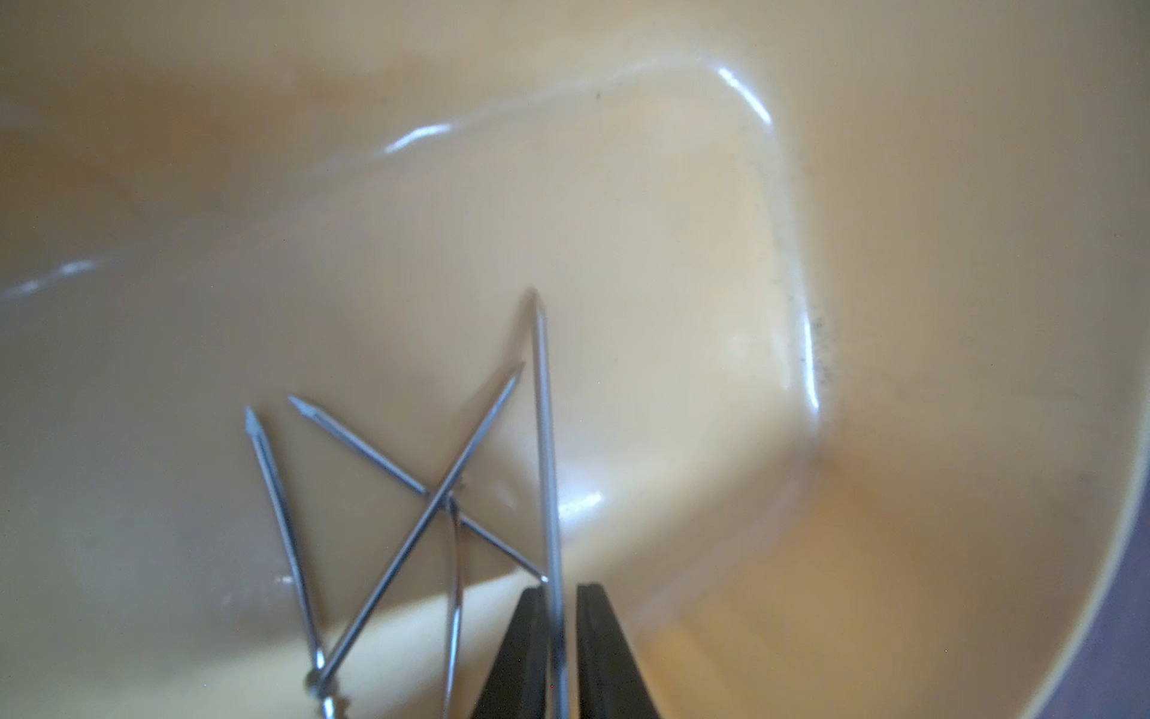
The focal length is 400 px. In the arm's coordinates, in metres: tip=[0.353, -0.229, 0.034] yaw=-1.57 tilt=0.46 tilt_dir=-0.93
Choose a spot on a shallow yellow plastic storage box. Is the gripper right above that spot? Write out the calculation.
Shallow yellow plastic storage box: at (654, 204)
Where the gripper would land: (545, 559)
Error right in the image ≈ 0.029 m
Error up in the image ≈ 0.086 m
Image right, in the arm's axes = (cos(yaw), sin(yaw)) = (cos(-1.57), sin(-1.57)) = (0.001, -1.000)
Image up, in the arm's axes = (-sin(yaw), cos(yaw)) = (1.000, 0.001)
Move = error right × image right + error up × image up = 0.029 × (0.001, -1.000) + 0.086 × (1.000, 0.001) = (0.086, -0.029) m
New position = tip + move = (0.353, -0.229) + (0.086, -0.029) = (0.439, -0.258) m
Length of the move = √(0.086² + (-0.029)²) = 0.091 m
Lined up (within 0.02 m)? 0.091 ≥ 0.02, so no
